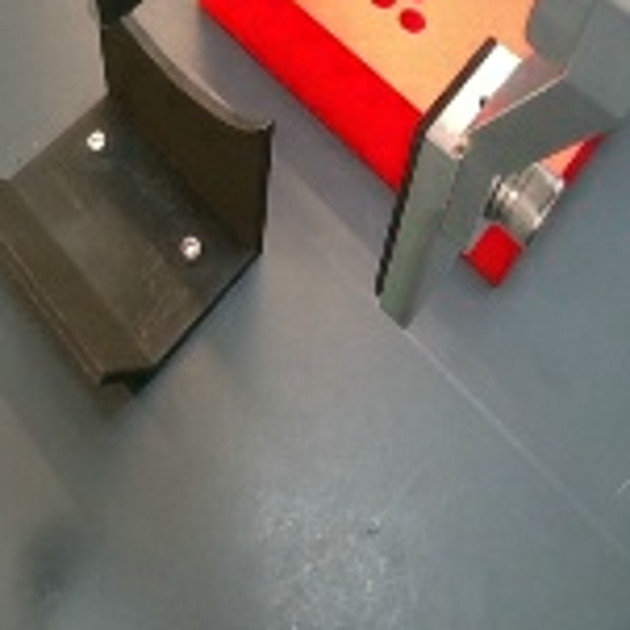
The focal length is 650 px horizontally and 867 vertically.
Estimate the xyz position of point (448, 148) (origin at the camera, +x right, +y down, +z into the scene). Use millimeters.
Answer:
(22, -21, 110)

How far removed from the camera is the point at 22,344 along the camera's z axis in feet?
0.990

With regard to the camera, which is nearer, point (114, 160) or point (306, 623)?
point (306, 623)

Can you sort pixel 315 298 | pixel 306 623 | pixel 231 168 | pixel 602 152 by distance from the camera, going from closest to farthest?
pixel 306 623 → pixel 231 168 → pixel 315 298 → pixel 602 152

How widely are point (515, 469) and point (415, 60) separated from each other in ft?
0.521

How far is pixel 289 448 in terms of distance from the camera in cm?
30.2

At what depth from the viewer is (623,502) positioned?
1.035 feet

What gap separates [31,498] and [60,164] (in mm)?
138

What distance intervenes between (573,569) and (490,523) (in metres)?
0.036

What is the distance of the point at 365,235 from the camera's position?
1.163 feet

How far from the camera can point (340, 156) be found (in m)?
0.374

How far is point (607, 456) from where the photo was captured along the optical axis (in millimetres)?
323

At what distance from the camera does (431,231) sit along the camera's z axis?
12.0 centimetres

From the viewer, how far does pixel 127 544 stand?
27.5cm

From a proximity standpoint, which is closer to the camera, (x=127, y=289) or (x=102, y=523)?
(x=102, y=523)

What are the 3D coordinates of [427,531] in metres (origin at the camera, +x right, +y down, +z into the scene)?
(0.047, 0.070, 0.297)

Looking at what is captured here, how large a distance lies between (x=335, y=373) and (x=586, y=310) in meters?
0.134

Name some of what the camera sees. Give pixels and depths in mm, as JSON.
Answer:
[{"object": "dark fixture", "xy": [123, 231], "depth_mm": 326}, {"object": "red board", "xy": [369, 10], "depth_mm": 354}]
